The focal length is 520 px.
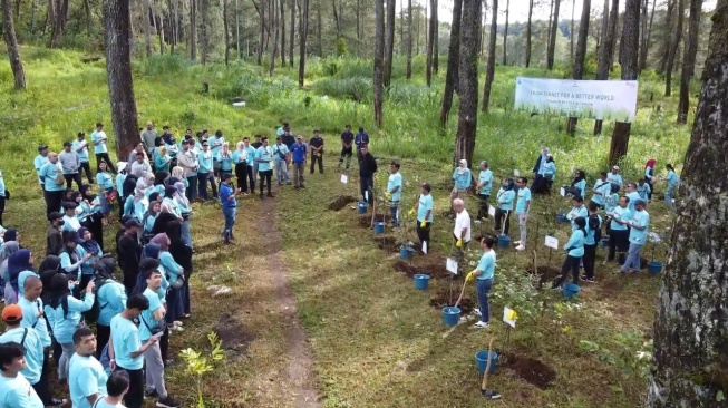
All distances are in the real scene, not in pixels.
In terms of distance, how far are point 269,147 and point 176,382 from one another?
857cm

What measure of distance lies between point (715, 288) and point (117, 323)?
514 centimetres

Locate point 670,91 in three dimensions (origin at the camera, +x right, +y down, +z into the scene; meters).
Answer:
(19.18, -7.01, 32.50)

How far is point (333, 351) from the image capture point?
7.47 m

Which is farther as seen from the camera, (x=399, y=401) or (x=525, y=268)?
(x=525, y=268)

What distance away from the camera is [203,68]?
2991cm

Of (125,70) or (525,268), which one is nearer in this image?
(525,268)

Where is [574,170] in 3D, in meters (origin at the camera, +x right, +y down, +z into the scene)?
(7.09, -1.14, 17.47)

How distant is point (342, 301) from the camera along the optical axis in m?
8.93

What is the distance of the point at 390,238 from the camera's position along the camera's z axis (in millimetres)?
11633

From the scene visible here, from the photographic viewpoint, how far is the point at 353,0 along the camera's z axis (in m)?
54.6

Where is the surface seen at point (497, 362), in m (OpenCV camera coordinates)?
(1.78, 2.12, 6.93)

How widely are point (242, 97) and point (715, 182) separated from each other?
26587 millimetres

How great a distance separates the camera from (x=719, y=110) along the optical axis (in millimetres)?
3100

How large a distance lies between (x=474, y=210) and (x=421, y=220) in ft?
11.9

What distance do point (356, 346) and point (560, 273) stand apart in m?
4.82

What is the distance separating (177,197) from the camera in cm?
955

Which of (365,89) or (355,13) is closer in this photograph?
(365,89)

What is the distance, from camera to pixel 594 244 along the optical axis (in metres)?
9.92

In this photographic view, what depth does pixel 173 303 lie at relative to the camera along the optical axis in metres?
7.80

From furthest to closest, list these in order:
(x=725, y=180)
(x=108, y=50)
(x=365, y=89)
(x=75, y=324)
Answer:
(x=365, y=89), (x=108, y=50), (x=75, y=324), (x=725, y=180)

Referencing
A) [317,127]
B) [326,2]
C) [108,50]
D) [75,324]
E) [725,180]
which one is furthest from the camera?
[326,2]

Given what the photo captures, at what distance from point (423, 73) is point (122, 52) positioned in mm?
26513
